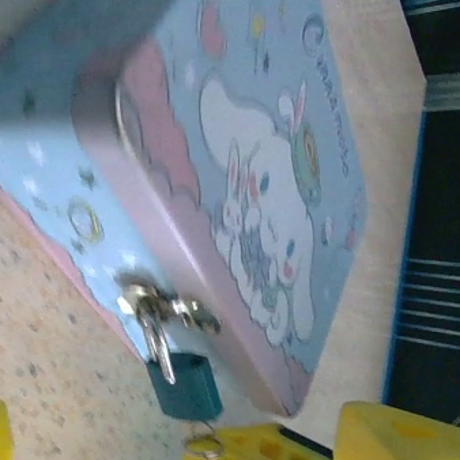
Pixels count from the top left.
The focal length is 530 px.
Please give the horizontal and the vertical move that line up the jaws with the pale lilac cartoon tin at (159, 124).
A: 0.00 m to the left; 0.04 m up B: 0.00 m to the left; 0.04 m down
Answer: A
how far ahead of the gripper tips is the pale lilac cartoon tin at (159, 124) along its axis
A: 0.04 m B: 0.06 m
Answer: B
Is the fingertip distance to the small dark padlock at (181, 376) shorter than 0.07 m?
A: No B: Yes
Answer: A
